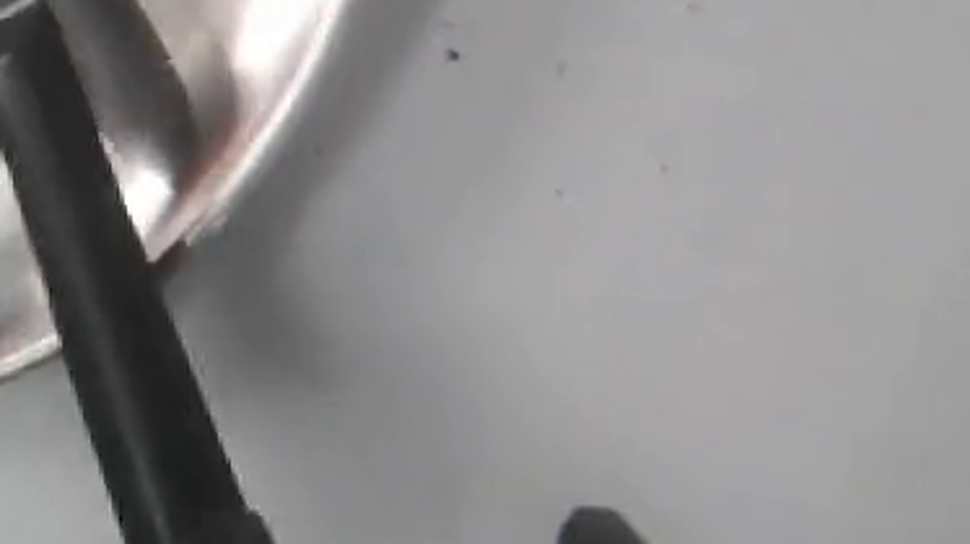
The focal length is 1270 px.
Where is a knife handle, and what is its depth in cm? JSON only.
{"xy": [162, 454], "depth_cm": 19.0}
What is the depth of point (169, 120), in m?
0.230
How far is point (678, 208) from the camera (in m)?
0.219
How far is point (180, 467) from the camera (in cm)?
19.1
